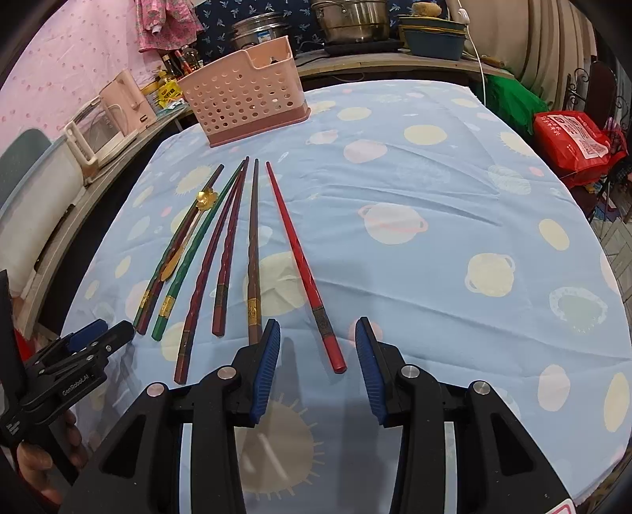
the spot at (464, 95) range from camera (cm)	31
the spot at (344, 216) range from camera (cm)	19
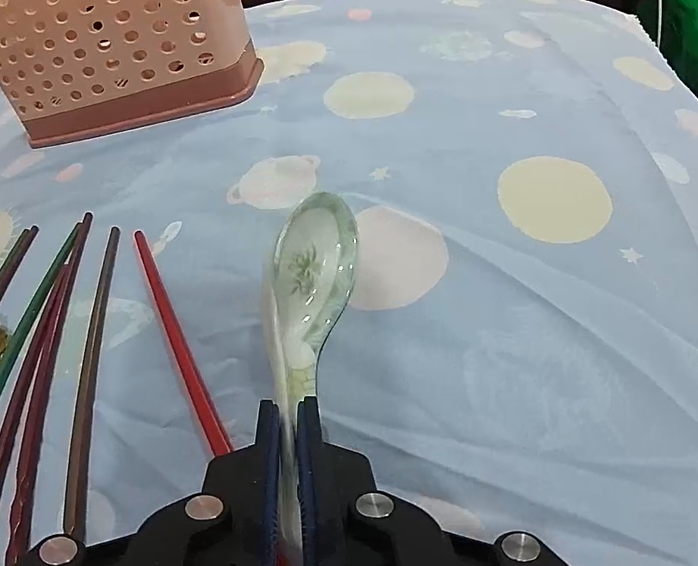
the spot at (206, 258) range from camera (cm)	19
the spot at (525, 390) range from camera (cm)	14
